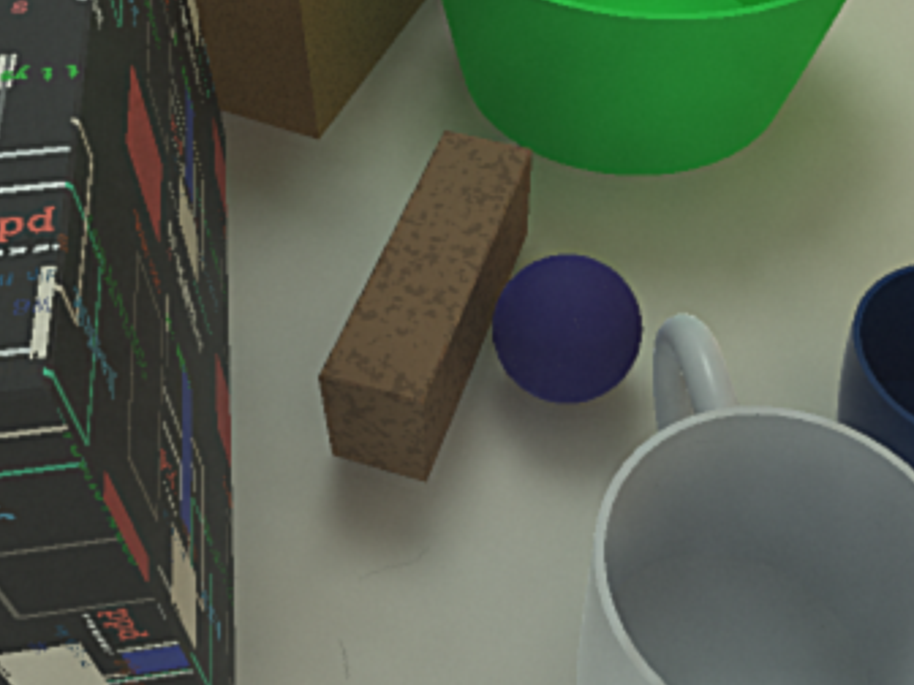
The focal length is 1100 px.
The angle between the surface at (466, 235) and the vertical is 90 degrees.
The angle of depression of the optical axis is 52 degrees.
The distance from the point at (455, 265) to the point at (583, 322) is 37 millimetres.
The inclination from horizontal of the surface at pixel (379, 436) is 90 degrees.
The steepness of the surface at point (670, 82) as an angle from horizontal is 79 degrees.
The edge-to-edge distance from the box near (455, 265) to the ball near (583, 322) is 4 millimetres.
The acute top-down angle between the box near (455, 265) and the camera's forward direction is 19 degrees.
